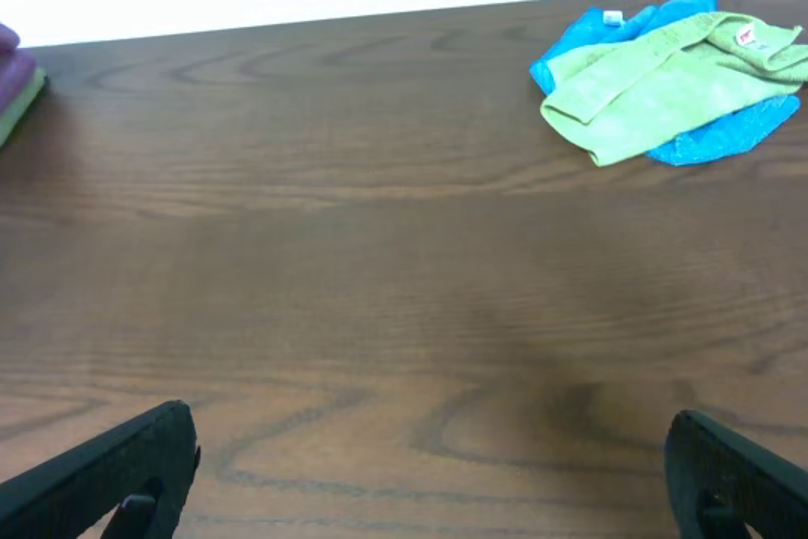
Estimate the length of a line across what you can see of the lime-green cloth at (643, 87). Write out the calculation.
Real size ≈ 26.8 cm
Edge pixels: (548, 122), (797, 33)
Size in pixels = √((797 − 548)² + (122 − 33)²) = 264 px
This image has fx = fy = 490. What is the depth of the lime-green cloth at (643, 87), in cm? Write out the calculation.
Distance from the camera = focal length × real size / size in pixels = 490 × 26.8 / 264 = 49.7 cm
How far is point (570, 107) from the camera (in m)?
0.455
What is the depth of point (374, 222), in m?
0.425
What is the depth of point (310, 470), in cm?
30.7
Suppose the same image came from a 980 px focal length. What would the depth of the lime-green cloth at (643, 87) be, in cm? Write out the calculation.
Distance from the camera = focal length × real size / size in pixels = 980 × 26.8 / 264 = 99.5 cm
